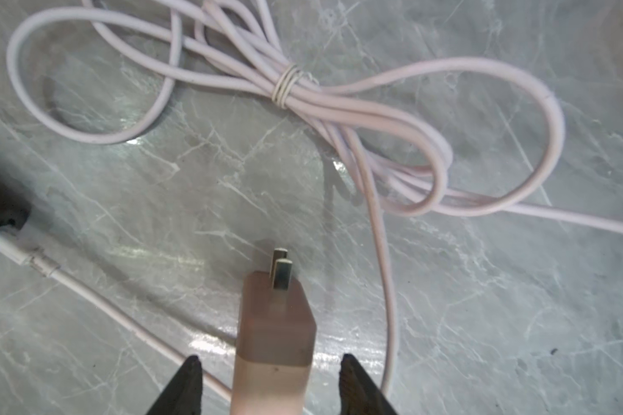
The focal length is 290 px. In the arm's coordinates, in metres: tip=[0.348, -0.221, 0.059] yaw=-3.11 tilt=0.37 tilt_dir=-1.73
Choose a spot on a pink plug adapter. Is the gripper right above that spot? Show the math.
Pink plug adapter: at (275, 333)
Spot straight below the gripper: (272, 367)
Offset right in the picture ≈ 0.000 m
Offset up in the picture ≈ 0.010 m
Picture right, in the arm's axes = (cos(yaw), sin(yaw)) = (cos(-3.11), sin(-3.11)) = (-1.000, -0.032)
Picture up, in the arm's axes = (-sin(yaw), cos(yaw)) = (0.032, -1.000)
Move = offset right * picture right + offset up * picture up = 0.000 * (-1.000, -0.032) + 0.010 * (0.032, -1.000) = (0.000, -0.010) m
Goal = tip + move = (0.348, -0.221) + (0.000, -0.010) = (0.348, -0.231) m
Distance to move = sqrt(0.000^2 + (-0.010)^2) = 0.010 m
Lined up (within 0.02 m)? 0.010 < 0.02, so yes
